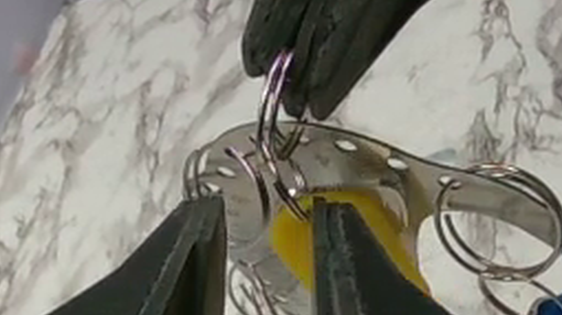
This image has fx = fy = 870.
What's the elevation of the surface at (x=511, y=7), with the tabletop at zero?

It's 0.0 cm up.

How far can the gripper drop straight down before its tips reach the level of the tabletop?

I'd estimate 26.3 cm.

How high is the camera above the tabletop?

The camera is at 36.1 cm.

